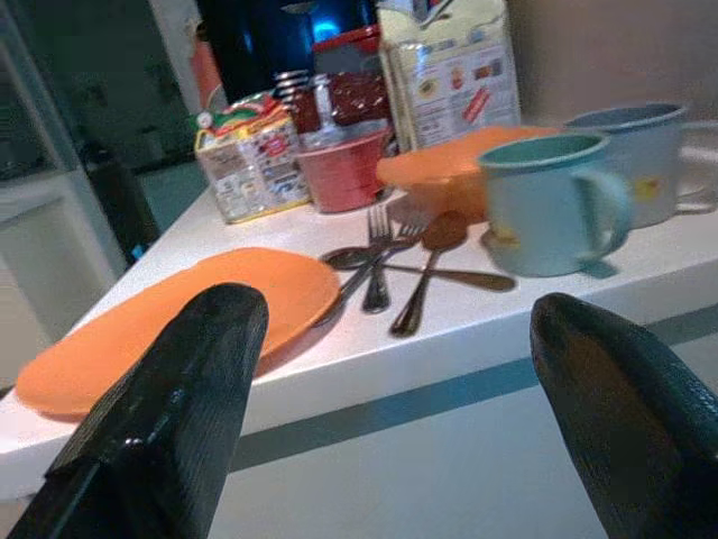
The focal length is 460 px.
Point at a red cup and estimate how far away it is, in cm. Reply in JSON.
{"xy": [340, 173], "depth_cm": 57.3}
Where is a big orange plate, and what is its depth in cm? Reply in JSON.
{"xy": [71, 375], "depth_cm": 31.1}
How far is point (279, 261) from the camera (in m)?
0.430
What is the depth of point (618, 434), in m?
0.069
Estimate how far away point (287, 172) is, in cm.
65.9
